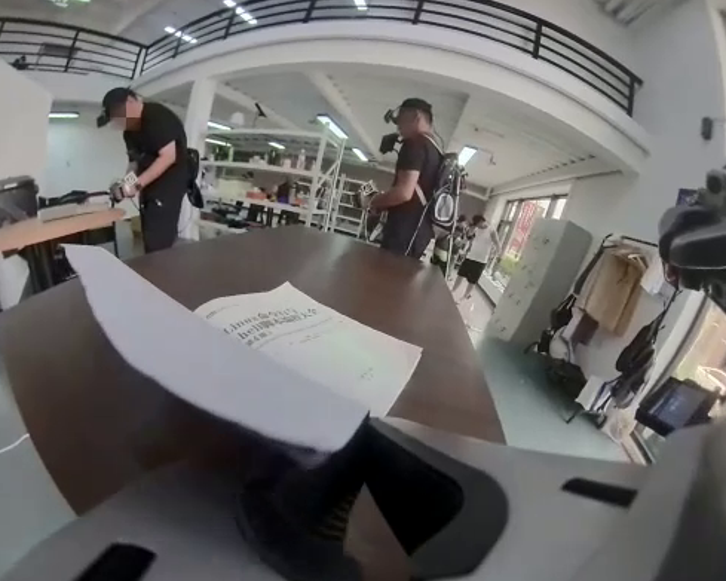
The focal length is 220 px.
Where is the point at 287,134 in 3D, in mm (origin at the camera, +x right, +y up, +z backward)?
(-805, 1700, -2107)

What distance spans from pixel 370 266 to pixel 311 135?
209.7 centimetres

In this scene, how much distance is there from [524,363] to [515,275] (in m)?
1.402

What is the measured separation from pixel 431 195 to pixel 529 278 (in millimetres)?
2258

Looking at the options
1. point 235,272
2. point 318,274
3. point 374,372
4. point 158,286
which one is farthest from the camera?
point 318,274

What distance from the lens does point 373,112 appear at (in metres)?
3.359

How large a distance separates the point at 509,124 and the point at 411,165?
102.68 inches

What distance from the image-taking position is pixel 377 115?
3427 mm

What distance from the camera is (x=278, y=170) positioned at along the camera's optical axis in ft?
7.497

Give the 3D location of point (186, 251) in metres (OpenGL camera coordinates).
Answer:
(-0.469, 0.110, -0.503)

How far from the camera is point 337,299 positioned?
475 millimetres

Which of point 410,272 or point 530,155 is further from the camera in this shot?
point 530,155

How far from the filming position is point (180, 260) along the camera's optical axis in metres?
0.448

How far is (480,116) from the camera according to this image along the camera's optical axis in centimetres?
244.1

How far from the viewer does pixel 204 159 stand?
2.420m

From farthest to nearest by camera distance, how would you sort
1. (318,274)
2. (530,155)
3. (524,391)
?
1. (530,155)
2. (524,391)
3. (318,274)

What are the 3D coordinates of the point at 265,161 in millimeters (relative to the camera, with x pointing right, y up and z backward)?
(-1157, 1562, -2370)

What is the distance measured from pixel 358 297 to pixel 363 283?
0.345ft

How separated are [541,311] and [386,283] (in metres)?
2.756

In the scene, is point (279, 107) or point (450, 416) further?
point (279, 107)

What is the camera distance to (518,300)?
2660 millimetres

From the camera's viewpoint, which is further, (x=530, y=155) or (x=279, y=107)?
(x=279, y=107)

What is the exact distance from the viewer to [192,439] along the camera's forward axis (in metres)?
0.127
